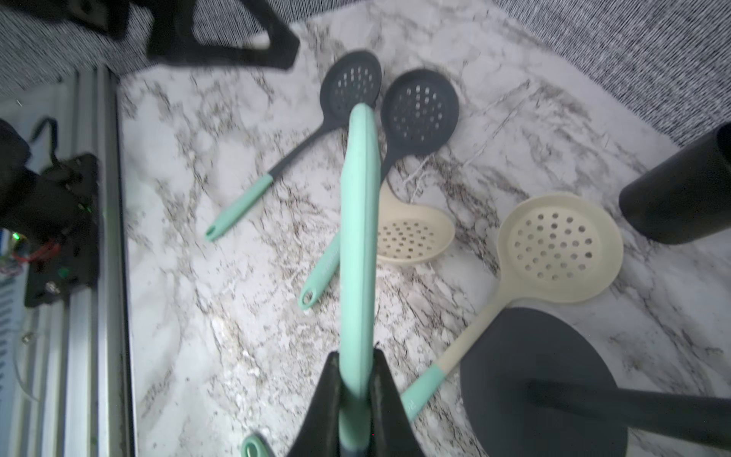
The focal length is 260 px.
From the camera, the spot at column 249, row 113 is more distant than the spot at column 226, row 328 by 5.4in.
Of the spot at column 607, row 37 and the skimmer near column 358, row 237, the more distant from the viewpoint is the spot at column 607, row 37.
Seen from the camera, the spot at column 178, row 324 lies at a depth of 10.9in.
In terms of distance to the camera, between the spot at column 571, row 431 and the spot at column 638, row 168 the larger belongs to the spot at column 638, row 168.
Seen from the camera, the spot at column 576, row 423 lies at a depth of 8.9in.
